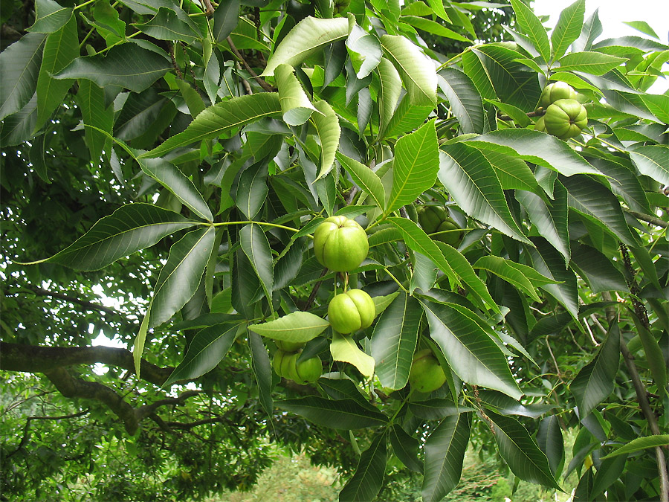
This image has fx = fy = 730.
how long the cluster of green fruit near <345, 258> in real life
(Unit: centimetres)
Roughly 8 centimetres.
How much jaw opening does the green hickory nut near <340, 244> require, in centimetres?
Close to 4 centimetres.
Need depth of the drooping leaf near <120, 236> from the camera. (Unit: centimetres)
Somewhere near 55 centimetres.
